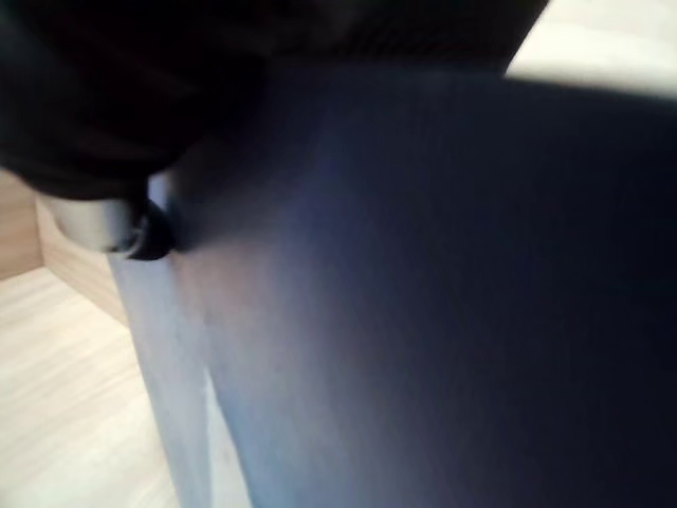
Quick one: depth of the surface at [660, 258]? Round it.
about 3 centimetres

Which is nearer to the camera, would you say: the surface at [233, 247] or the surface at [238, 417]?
the surface at [233, 247]

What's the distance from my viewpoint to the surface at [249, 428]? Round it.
about 9 centimetres

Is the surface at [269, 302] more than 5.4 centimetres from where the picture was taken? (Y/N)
Y

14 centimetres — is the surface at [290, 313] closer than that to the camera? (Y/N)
Y

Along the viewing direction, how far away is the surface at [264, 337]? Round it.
about 7 centimetres

